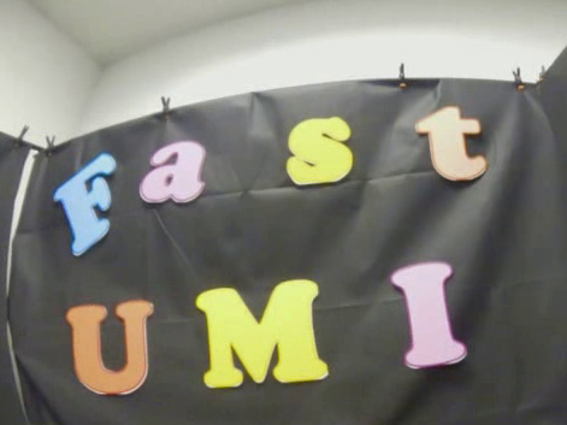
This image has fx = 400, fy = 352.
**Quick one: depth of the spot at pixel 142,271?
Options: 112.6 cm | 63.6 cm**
112.6 cm

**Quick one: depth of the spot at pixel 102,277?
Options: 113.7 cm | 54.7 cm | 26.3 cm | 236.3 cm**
113.7 cm

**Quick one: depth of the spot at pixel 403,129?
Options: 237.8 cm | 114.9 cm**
114.9 cm

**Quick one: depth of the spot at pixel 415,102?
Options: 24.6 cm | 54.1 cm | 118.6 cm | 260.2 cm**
118.6 cm

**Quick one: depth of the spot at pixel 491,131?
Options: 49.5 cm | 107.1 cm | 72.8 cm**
107.1 cm

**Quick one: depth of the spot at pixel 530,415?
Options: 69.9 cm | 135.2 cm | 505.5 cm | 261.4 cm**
69.9 cm

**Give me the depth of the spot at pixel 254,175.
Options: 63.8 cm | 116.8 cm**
116.8 cm

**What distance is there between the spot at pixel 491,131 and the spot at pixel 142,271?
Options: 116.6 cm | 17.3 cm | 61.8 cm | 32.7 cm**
116.6 cm

